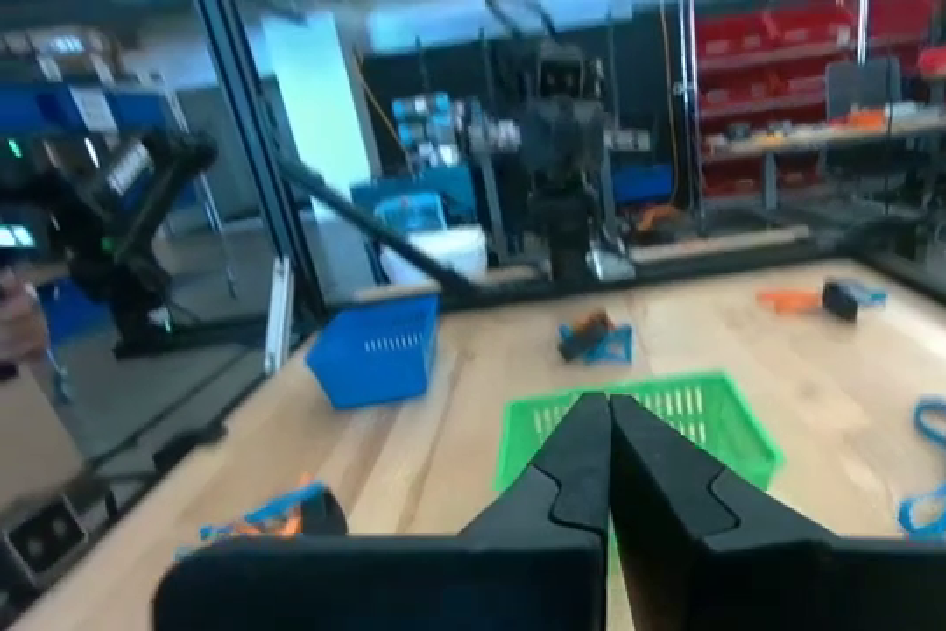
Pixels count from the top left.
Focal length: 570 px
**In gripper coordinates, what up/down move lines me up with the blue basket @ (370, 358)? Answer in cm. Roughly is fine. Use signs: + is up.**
-16

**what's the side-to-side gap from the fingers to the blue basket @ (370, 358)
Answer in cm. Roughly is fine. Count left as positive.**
18

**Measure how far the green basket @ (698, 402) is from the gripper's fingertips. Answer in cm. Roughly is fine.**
29

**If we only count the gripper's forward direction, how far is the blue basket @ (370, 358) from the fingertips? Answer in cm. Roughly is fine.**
37

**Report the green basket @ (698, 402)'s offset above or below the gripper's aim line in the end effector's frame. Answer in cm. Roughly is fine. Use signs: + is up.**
-13

